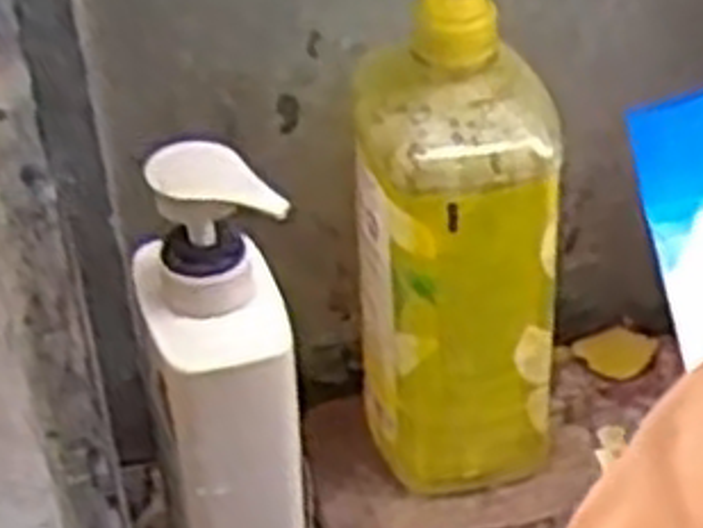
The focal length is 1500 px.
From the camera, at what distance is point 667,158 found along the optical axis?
0.669 m

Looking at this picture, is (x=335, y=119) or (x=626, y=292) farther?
(x=626, y=292)

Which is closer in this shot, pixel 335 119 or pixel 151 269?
pixel 151 269

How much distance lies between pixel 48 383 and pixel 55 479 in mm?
41

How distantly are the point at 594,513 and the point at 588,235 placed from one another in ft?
1.556

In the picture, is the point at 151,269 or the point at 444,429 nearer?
the point at 151,269

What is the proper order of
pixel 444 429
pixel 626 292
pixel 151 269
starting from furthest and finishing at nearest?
1. pixel 626 292
2. pixel 444 429
3. pixel 151 269

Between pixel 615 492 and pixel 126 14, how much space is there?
0.395m

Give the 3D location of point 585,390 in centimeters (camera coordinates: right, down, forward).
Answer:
(12.1, 6.5, 77.0)

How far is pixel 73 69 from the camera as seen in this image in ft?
2.105

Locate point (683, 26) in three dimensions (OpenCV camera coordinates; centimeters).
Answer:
(16.1, -11.6, 72.2)

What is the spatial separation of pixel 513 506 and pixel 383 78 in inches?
8.48

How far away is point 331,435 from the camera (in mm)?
744

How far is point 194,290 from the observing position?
58.7 cm

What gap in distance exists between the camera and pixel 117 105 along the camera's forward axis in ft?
2.219

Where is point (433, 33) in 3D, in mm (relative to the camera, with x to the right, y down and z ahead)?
(34, -94, 618)

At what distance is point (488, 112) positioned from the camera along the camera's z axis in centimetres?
61.8

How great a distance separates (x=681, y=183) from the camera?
0.669m

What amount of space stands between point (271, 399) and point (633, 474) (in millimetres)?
284

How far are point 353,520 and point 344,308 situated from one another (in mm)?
128

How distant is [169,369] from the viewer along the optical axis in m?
0.578

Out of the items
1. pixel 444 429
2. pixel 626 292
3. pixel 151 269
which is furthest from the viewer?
pixel 626 292

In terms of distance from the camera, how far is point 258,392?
590mm
